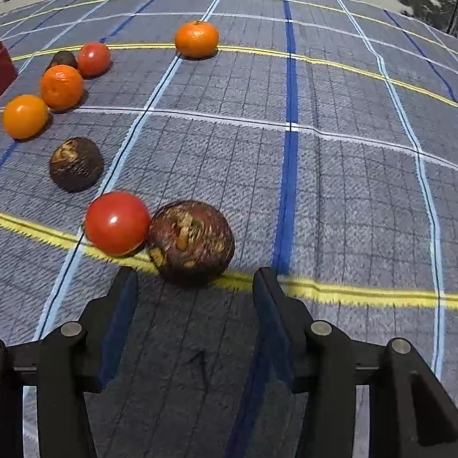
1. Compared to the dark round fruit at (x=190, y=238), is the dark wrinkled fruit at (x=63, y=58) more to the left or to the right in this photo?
left
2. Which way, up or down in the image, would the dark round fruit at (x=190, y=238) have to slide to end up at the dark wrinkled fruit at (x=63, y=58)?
up
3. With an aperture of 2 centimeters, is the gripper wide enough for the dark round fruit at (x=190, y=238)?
no
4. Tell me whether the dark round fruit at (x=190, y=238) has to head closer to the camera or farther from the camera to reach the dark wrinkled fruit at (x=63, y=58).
farther
